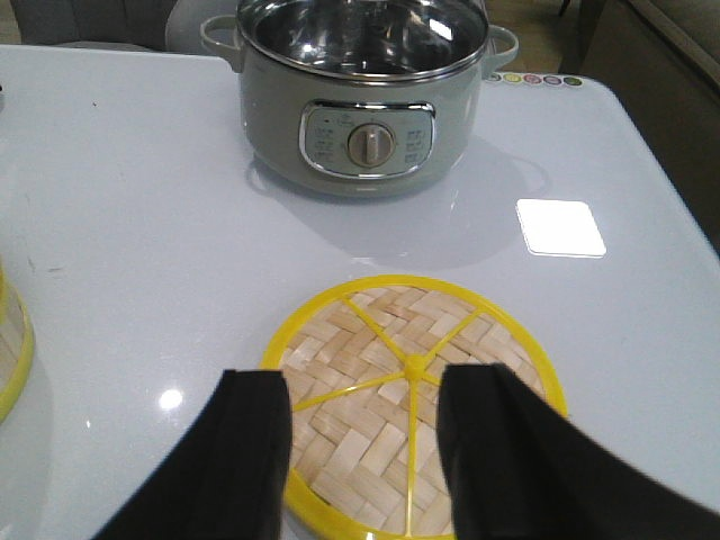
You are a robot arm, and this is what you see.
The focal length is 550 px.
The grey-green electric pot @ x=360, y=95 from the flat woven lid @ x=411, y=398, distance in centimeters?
That's roughly 24.6 centimeters.
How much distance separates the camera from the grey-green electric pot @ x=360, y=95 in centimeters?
I'd estimate 45.6 centimeters.
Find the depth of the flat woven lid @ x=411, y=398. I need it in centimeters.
I'd estimate 36.6 centimeters.
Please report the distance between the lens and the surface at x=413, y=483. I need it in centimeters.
Roughly 33.5 centimeters from the viewpoint.
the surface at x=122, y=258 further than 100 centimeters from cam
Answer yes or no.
no
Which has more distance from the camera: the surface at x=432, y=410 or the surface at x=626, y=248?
The surface at x=626, y=248, I'd say.
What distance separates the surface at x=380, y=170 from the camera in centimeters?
Estimated at 50.0 centimeters.
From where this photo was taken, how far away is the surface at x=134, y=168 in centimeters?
Somewhere near 57.3 centimeters.
